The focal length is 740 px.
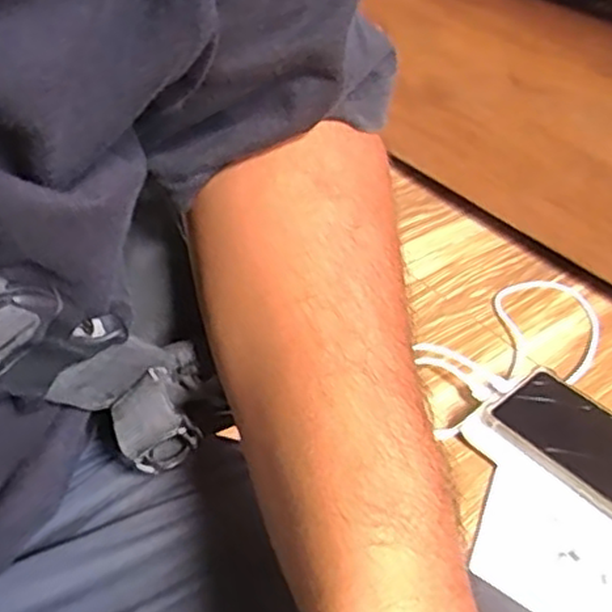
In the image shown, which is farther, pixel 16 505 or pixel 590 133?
pixel 590 133

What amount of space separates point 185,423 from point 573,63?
0.527m

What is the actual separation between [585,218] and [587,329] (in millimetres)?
109

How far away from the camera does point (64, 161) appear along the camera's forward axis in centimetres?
20.3

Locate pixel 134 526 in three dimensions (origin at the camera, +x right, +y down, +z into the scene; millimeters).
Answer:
(-72, 92, 321)

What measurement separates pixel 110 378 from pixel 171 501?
0.069 metres

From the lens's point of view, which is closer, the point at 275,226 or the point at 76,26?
the point at 76,26

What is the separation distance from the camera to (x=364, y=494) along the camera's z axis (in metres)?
0.200

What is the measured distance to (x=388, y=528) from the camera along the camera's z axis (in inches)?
7.56

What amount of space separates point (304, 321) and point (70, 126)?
9.6cm

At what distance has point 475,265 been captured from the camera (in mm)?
797

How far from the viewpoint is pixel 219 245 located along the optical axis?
11.26 inches

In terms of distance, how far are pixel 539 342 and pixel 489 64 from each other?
293mm

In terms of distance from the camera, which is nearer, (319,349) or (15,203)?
(15,203)

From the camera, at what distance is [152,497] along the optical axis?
0.335m

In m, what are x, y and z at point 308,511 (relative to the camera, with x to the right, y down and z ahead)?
(0.001, 0.056, 0.208)

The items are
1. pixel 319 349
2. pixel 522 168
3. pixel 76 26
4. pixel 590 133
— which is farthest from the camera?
pixel 522 168

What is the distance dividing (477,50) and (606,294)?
0.931ft

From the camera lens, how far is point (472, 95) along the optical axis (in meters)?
0.777

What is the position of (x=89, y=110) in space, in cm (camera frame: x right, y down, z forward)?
(-5.8, -5.3, 19.5)

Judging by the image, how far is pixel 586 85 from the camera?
2.146 feet

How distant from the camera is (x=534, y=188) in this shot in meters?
0.756

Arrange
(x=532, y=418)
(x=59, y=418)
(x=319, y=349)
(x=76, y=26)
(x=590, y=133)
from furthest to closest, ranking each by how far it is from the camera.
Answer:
(x=590, y=133) > (x=532, y=418) > (x=59, y=418) > (x=319, y=349) > (x=76, y=26)
